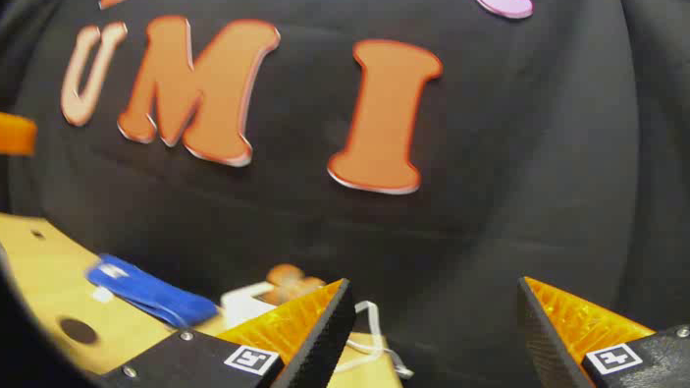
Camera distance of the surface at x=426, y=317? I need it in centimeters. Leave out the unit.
59.3

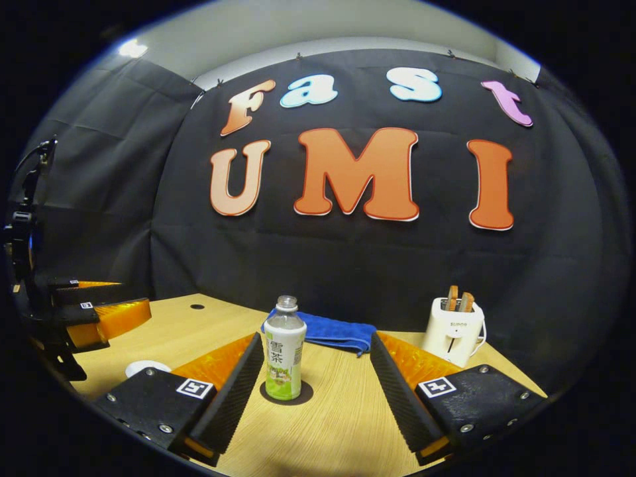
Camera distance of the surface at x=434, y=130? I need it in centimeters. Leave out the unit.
51.5

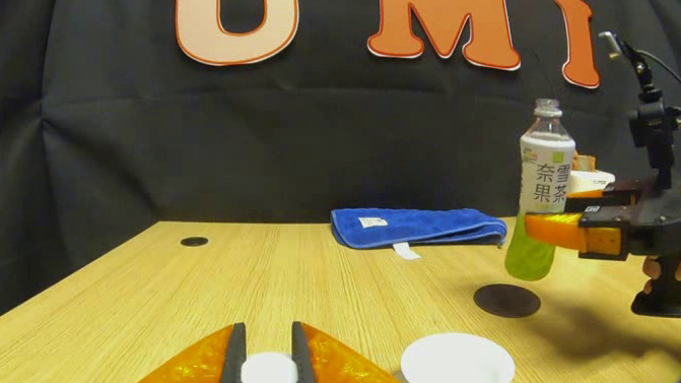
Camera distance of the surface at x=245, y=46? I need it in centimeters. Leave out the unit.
60.4

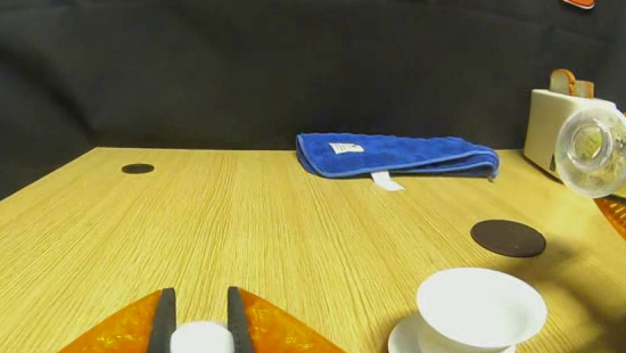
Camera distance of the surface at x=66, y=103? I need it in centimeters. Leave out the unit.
57.5

